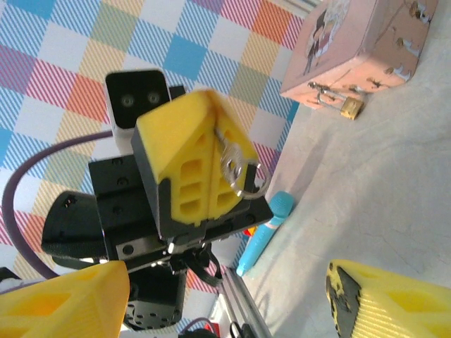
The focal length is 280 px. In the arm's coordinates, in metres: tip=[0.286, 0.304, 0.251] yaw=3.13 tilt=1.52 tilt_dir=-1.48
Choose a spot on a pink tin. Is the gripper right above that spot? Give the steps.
Pink tin: at (352, 36)
Going straight down, the gripper lands: right of the image
Offset right in the image ≈ 0.100 m, ignoring height (the point only appears left of the landing spot because of the viewpoint)
Offset up in the image ≈ 0.350 m
Image right, in the arm's axes = (cos(yaw), sin(yaw)) = (cos(3.13), sin(3.13)) = (-1.000, 0.012)
Image up, in the arm's axes = (-sin(yaw), cos(yaw)) = (-0.012, -1.000)
Move = offset right × image right + offset up × image up = 0.100 × (-1.000, 0.012) + 0.350 × (-0.012, -1.000) = (-0.104, -0.349) m
Goal = tip + move = (0.286, 0.304) + (-0.104, -0.349) = (0.182, -0.045) m
Distance to move = √((-0.104)² + (-0.349)²) = 0.364 m
Lined up (within 0.02 m)? 0.364 ≥ 0.02, so no
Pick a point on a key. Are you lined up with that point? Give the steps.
Key: at (229, 158)
Going straight down, the gripper lands: right of the image
Offset right in the image ≈ 0.019 m, ignoring height (the point only appears left of the landing spot because of the viewpoint)
Offset up in the image ≈ 0.041 m
Image right, in the arm's axes = (cos(yaw), sin(yaw)) = (cos(3.13), sin(3.13)) = (-1.000, 0.012)
Image up, in the arm's axes = (-sin(yaw), cos(yaw)) = (-0.012, -1.000)
Move = offset right × image right + offset up × image up = 0.019 × (-1.000, 0.012) + 0.041 × (-0.012, -1.000) = (-0.019, -0.041) m
Goal = tip + move = (0.286, 0.304) + (-0.019, -0.041) = (0.267, 0.263) m
Distance to move = √((-0.019)² + (-0.041)²) = 0.045 m
Lined up (within 0.02 m)? 0.045 ≥ 0.02, so no
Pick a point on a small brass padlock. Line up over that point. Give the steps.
Small brass padlock: at (349, 107)
Going straight down, the gripper lands: right of the image
Offset right in the image ≈ 0.016 m, ignoring height (the point only appears left of the landing spot because of the viewpoint)
Offset up in the image ≈ 0.365 m
Image right, in the arm's axes = (cos(yaw), sin(yaw)) = (cos(3.13), sin(3.13)) = (-1.000, 0.012)
Image up, in the arm's axes = (-sin(yaw), cos(yaw)) = (-0.012, -1.000)
Move = offset right × image right + offset up × image up = 0.016 × (-1.000, 0.012) + 0.365 × (-0.012, -1.000) = (-0.020, -0.365) m
Goal = tip + move = (0.286, 0.304) + (-0.020, -0.365) = (0.266, -0.061) m
Distance to move = √((-0.020)² + (-0.365)²) = 0.366 m
Lined up before the move (within 0.02 m)? 0.366 ≥ 0.02, so no
